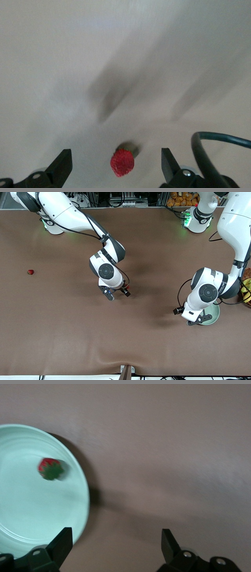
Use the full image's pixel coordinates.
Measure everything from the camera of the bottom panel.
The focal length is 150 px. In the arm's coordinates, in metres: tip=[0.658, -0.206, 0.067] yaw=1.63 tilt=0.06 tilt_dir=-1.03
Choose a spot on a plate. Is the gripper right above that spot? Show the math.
Plate: at (24, 502)
Spot straight below the gripper: (122, 514)
Error right in the image ≈ -0.155 m
Error up in the image ≈ 0.020 m
Image right, in the arm's axes = (cos(yaw), sin(yaw)) = (cos(1.63), sin(1.63)) = (-0.059, 0.998)
Image up, in the arm's axes = (-sin(yaw), cos(yaw)) = (-0.998, -0.059)
Move = error right · image right + error up · image up = -0.155 · (-0.059, 0.998) + 0.020 · (-0.998, -0.059) = (-0.011, -0.156) m
Target = tip + move = (0.658, -0.206) + (-0.011, -0.156) = (0.647, -0.362) m
Length of the move = √((-0.011)² + (-0.156)²) = 0.156 m
Lined up (within 0.02 m)? 0.156 ≥ 0.02, so no
